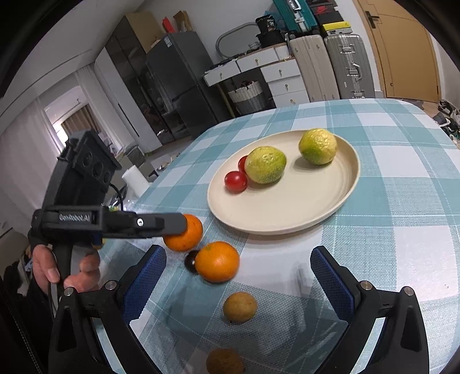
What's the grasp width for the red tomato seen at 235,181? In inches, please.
~1.2 inches
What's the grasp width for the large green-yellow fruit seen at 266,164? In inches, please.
~1.9 inches
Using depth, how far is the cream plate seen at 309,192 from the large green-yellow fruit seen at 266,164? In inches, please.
~2.4 inches
